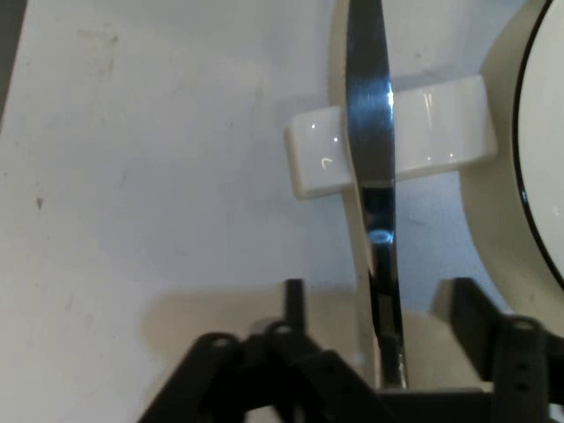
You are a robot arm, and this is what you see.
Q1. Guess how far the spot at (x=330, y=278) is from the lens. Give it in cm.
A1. 21.6 centimetres.

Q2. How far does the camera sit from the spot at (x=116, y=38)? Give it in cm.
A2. 23.6 centimetres.

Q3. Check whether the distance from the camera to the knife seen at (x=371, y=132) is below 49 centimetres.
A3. Yes.

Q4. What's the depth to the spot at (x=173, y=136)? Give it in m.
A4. 0.229 metres.

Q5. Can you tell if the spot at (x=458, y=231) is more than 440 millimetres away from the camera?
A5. No.

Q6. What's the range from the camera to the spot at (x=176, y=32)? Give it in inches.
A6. 9.2 inches.

